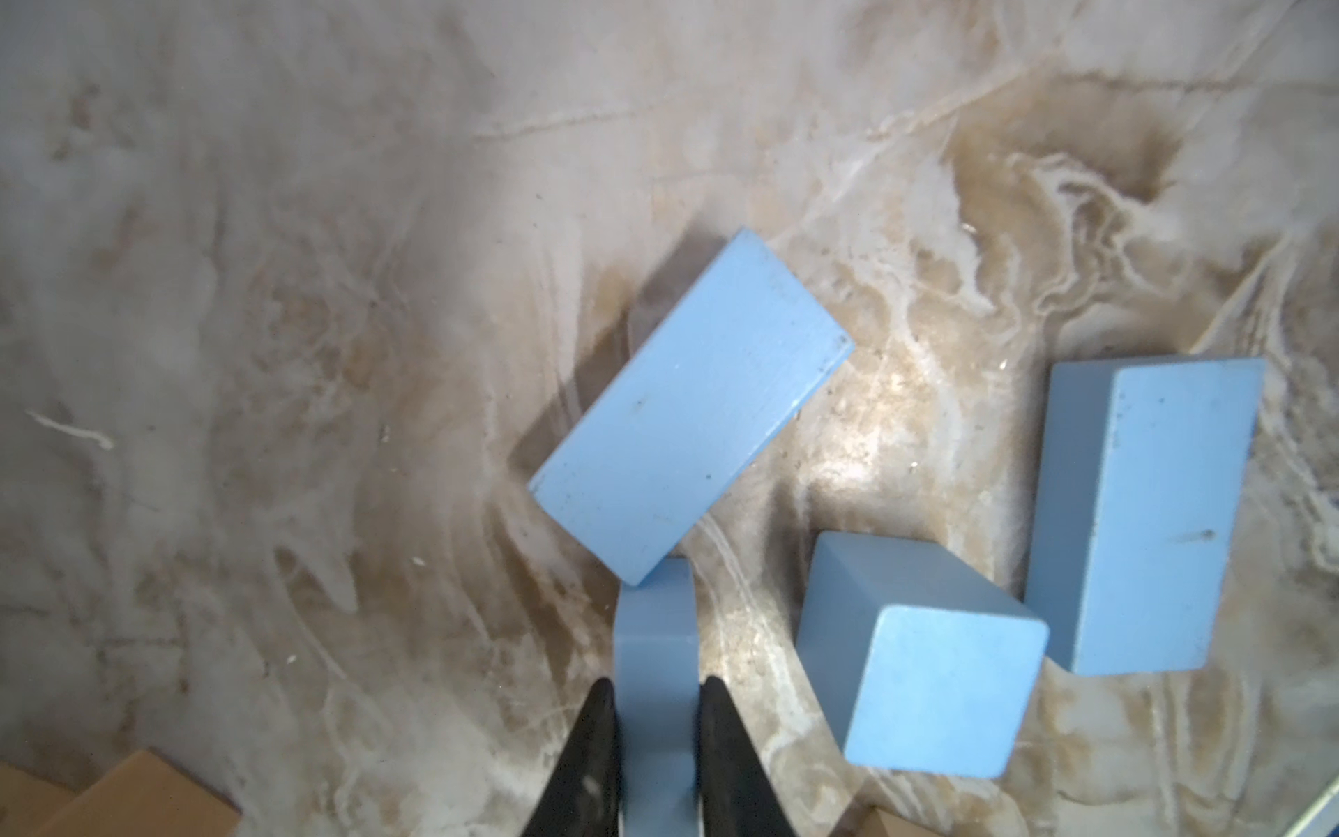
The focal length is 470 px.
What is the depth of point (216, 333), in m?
0.10
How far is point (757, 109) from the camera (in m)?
0.09
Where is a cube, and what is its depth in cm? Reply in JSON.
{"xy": [936, 688], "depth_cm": 7.9}
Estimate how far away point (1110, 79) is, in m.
0.09
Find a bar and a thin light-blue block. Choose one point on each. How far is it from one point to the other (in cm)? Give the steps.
Bar: pixel (1145, 507), depth ≈ 9.0 cm
Thin light-blue block: pixel (657, 636), depth ≈ 7.7 cm
Gap across the image ≈ 9.5 cm
Depth gap = 9.0 − 7.7 = 1.3 cm
Straight-line distance = √(gap across the image² + depth gap²) = √(9.5² + 1.3²) = 9.6 cm
